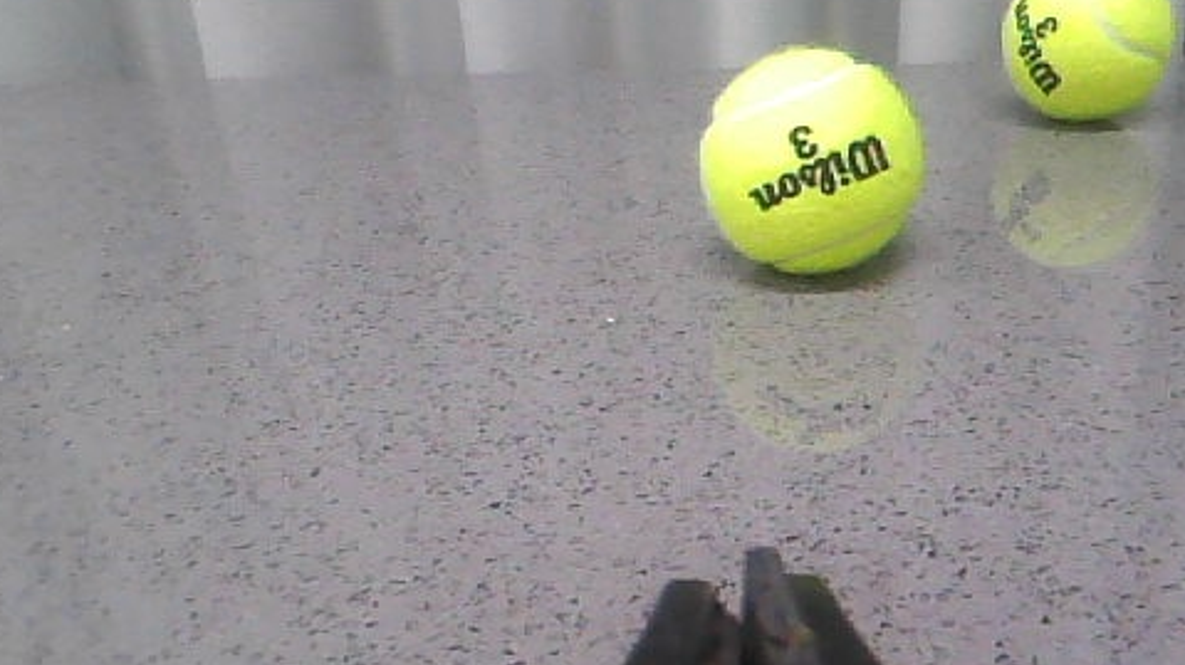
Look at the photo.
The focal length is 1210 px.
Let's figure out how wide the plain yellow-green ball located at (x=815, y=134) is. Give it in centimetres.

6.5 centimetres

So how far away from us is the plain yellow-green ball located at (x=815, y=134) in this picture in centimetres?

34.2 centimetres

